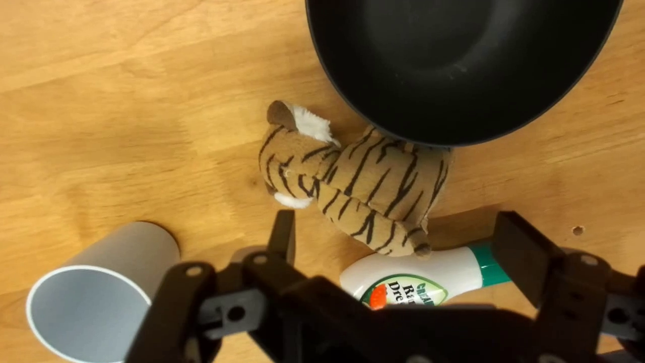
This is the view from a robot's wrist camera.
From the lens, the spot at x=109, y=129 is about 28 centimetres away.
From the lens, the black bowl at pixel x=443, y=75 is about 27 centimetres away.
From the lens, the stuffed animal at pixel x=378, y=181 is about 22 centimetres away.
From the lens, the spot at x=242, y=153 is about 29 centimetres away.
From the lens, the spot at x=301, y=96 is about 28 centimetres away.
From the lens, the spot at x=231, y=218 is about 31 centimetres away.
